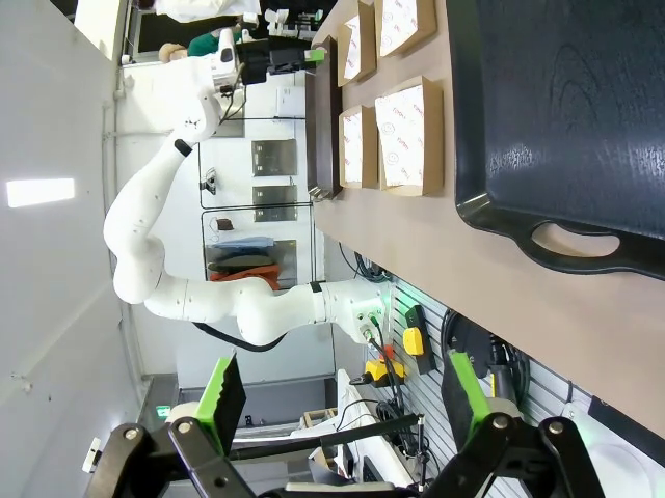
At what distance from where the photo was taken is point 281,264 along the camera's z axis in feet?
14.224

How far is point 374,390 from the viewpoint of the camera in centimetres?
103.9

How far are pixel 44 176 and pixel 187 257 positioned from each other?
2031 millimetres

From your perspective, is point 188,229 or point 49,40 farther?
point 188,229

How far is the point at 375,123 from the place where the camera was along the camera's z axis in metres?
0.605

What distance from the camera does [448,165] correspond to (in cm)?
41.4

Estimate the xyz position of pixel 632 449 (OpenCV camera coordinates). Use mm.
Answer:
(323, 211, 282)

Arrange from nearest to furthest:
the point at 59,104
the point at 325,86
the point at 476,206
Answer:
the point at 476,206 < the point at 325,86 < the point at 59,104

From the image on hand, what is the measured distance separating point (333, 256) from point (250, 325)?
10.859 feet

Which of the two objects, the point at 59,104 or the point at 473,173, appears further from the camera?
the point at 59,104

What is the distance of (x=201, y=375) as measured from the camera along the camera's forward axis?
4313 mm

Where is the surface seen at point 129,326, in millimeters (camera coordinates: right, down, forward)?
(-2434, 806, 3905)

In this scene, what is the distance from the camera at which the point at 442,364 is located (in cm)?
73.7

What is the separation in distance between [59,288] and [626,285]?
3.336 meters

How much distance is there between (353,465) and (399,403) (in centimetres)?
40.6

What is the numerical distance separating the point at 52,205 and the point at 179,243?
1.741 metres

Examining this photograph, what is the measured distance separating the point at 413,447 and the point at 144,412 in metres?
4.227

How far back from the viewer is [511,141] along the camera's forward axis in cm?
29.9

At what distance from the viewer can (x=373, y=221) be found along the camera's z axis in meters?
0.662

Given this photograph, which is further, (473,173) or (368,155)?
(368,155)

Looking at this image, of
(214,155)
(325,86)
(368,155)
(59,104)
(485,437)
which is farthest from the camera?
(214,155)

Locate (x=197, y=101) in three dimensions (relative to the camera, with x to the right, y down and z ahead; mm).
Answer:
(-273, -306, 661)

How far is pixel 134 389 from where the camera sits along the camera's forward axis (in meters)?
3.801
